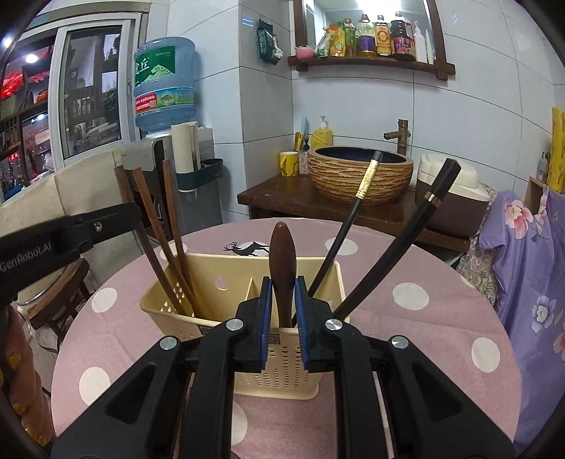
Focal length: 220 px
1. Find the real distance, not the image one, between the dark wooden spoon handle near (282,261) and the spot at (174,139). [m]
0.667
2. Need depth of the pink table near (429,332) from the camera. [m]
0.239
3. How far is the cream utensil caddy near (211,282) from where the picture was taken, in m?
0.188
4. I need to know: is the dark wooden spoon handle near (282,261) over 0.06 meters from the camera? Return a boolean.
true
